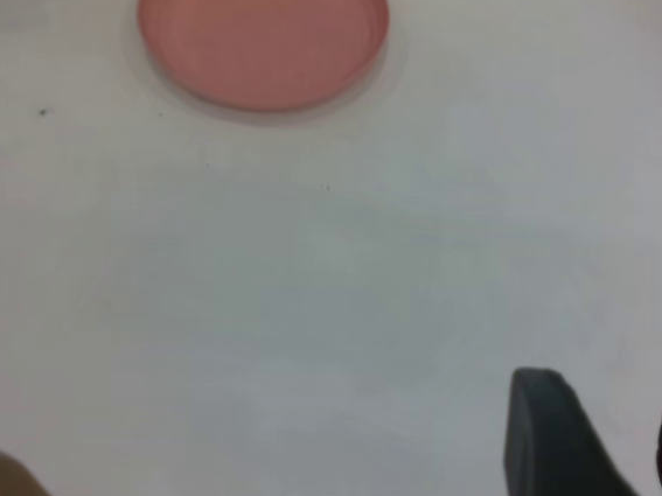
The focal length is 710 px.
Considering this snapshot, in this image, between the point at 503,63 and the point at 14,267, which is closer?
the point at 14,267

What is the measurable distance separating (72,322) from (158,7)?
0.285 m

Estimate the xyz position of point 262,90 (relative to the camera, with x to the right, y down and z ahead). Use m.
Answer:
(-0.054, -0.124, 0.559)

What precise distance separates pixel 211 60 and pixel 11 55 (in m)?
0.157

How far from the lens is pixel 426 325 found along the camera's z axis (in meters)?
0.467

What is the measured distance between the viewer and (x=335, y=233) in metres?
0.500

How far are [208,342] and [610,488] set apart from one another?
1.253 ft

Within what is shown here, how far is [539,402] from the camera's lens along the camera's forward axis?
110 mm

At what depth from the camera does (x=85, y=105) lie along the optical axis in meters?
0.543

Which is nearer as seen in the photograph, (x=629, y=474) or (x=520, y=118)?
(x=629, y=474)

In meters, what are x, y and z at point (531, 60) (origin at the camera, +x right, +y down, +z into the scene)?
(0.168, -0.157, 0.597)

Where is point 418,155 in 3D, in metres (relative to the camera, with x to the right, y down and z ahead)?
(0.067, -0.070, 0.540)

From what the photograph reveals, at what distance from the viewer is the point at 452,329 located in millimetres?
467

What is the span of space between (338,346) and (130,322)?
134 millimetres

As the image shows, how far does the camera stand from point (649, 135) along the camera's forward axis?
56.3 centimetres

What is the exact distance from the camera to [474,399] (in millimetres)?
444

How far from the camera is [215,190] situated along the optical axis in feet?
1.679

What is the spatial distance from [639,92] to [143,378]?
1.466ft

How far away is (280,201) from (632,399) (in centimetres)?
26.6

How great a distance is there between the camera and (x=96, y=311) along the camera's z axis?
45.9 cm
